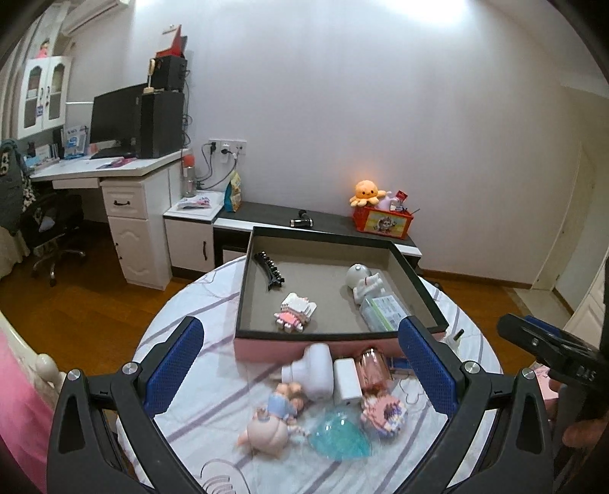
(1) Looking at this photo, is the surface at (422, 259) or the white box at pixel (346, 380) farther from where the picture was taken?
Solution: the surface at (422, 259)
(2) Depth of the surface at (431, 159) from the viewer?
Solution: 129.9 centimeters
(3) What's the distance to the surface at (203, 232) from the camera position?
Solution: 117.6 centimeters
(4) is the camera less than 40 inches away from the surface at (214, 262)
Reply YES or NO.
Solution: NO
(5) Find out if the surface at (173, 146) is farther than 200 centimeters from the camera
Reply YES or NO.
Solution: NO
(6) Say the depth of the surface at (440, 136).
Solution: 121.3 centimeters
